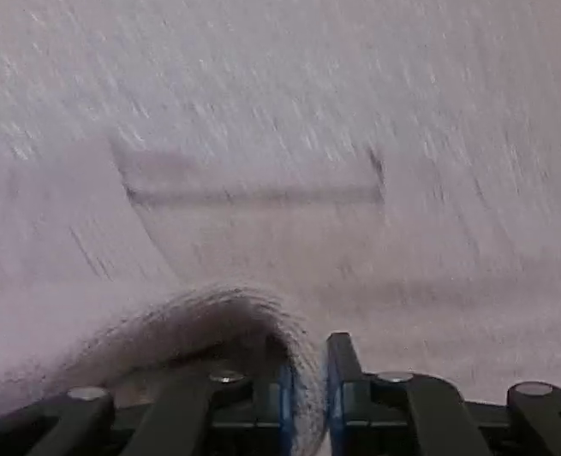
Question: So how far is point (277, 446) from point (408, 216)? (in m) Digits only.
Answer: 0.218

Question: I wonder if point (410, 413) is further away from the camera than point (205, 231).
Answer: no

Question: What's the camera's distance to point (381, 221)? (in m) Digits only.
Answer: 0.299

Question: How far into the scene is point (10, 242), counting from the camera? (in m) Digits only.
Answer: 0.259

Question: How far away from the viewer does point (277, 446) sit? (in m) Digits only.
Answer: 0.099

